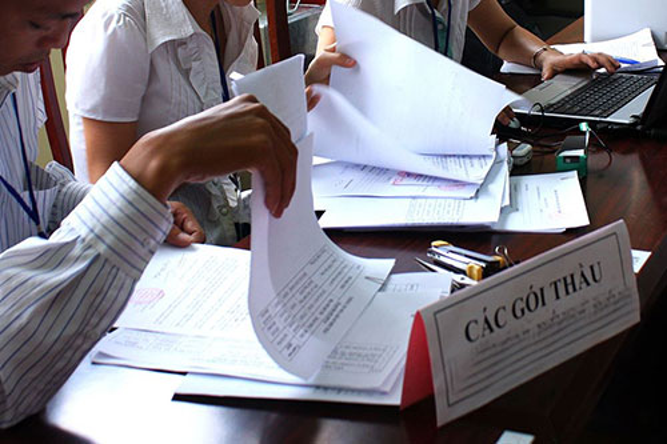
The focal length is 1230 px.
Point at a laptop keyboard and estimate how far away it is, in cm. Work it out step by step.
Pixel: (602, 95)
Edge pixels: (544, 111), (656, 79)
Apparent span = sqrt((656 - 544)^2 + (111 - 79)^2) = 116 px
Physical span: about 21.9 cm
Depth = focal length * physical span / apparent span = 1230 * 21.9 / 116 = 232.2 cm
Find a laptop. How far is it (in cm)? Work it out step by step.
Pixel: (590, 98)
Edge pixels: (512, 104), (652, 92)
Apparent span = sqrt((652 - 512)^2 + (104 - 92)^2) = 141 px
Physical span: about 26.3 cm
Depth = focal length * physical span / apparent span = 1230 * 26.3 / 141 = 229.4 cm
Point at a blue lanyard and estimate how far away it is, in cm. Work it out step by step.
Pixel: (219, 59)
Edge pixels: (212, 11), (226, 100)
Apparent span = sqrt((226 - 212)^2 + (100 - 11)^2) = 90 px
Physical span: about 16.3 cm
Depth = focal length * physical span / apparent span = 1230 * 16.3 / 90 = 222.8 cm
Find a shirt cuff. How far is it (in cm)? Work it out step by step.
Pixel: (122, 220)
Edge pixels: (95, 184), (150, 259)
Apparent span = sqrt((150 - 95)^2 + (259 - 184)^2) = 93 px
Physical span: about 10.9 cm
Depth = focal length * physical span / apparent span = 1230 * 10.9 / 93 = 144.2 cm
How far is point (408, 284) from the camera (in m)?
1.579
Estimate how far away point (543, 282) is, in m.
1.402
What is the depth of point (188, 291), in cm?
161.5
